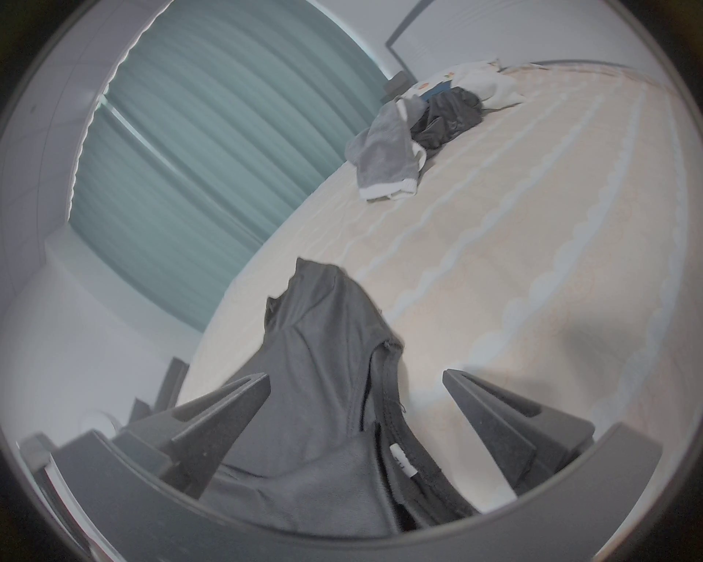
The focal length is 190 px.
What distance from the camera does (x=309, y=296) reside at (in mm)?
281

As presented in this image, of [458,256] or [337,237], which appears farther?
[337,237]

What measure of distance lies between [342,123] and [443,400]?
168.0cm

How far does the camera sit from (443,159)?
0.269 meters

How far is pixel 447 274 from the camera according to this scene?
0.149 m

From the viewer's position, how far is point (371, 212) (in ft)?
1.072

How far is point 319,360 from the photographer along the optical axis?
0.611ft

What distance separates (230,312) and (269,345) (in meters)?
0.584

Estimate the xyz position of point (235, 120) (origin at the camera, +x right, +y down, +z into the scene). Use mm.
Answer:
(-853, -1188, 999)

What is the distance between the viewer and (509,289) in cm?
10.6

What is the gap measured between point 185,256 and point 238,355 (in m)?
1.825

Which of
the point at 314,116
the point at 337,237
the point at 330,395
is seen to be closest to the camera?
the point at 330,395

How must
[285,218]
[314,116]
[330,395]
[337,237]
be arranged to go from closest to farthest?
[330,395]
[337,237]
[314,116]
[285,218]

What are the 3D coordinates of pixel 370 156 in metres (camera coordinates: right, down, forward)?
(0.034, -0.222, 0.300)

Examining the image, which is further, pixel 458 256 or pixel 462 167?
pixel 462 167

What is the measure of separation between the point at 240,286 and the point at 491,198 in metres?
1.086

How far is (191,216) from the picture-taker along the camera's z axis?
1.318 meters

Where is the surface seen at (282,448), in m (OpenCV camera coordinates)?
(-0.069, 0.168, 0.146)

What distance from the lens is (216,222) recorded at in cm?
140.5

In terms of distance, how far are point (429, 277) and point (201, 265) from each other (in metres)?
2.117

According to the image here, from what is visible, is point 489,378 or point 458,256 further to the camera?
point 458,256

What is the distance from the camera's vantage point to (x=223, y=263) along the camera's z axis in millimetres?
1626

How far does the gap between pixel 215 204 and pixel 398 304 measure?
5.849 feet
